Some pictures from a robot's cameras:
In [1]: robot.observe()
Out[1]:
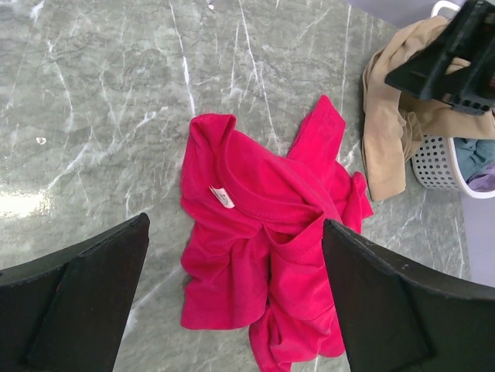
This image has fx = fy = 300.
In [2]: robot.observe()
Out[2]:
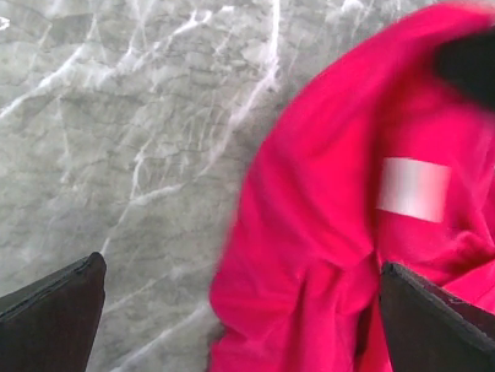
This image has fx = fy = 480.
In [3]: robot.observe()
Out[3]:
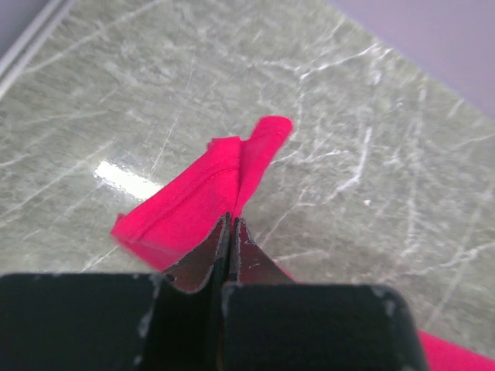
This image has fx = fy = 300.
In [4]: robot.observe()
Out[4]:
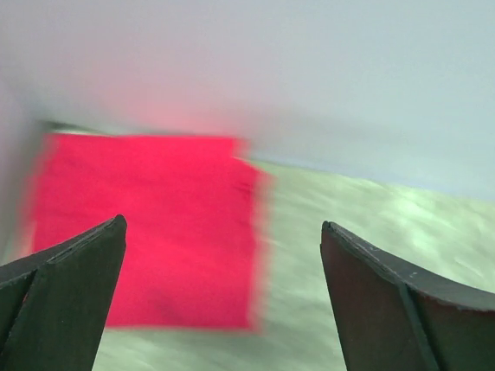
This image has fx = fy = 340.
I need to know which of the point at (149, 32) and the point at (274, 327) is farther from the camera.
The point at (274, 327)
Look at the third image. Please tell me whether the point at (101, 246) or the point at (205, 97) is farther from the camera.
The point at (205, 97)
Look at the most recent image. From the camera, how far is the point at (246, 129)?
38.2 cm
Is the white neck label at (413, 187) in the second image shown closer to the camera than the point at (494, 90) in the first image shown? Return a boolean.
True
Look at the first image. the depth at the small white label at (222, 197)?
31.4 cm
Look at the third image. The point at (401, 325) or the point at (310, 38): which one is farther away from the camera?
The point at (310, 38)
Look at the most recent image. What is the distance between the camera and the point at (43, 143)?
40.6 cm
